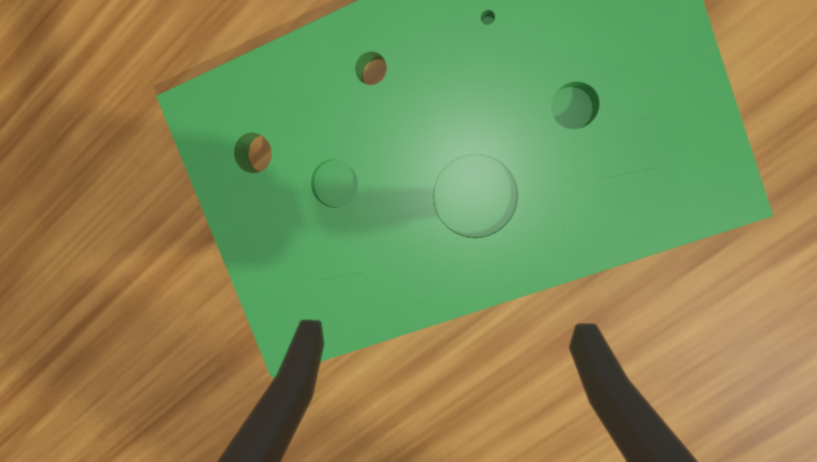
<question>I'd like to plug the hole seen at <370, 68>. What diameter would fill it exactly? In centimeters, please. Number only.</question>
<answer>1.3</answer>
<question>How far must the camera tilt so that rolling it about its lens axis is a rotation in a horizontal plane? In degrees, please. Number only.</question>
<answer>11</answer>
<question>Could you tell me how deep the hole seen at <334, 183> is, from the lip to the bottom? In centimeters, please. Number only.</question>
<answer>0.4</answer>
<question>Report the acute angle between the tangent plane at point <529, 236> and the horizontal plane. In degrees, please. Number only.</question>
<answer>0</answer>
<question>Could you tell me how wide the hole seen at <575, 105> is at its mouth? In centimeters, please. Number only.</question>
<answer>1.8</answer>
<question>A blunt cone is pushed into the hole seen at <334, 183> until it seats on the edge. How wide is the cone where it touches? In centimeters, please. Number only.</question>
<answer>2.1</answer>
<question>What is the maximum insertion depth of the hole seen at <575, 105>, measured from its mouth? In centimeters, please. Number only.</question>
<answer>1.2</answer>
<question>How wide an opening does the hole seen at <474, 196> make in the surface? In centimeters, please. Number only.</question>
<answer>3.4</answer>
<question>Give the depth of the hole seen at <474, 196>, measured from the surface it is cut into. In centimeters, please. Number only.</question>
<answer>0.4</answer>
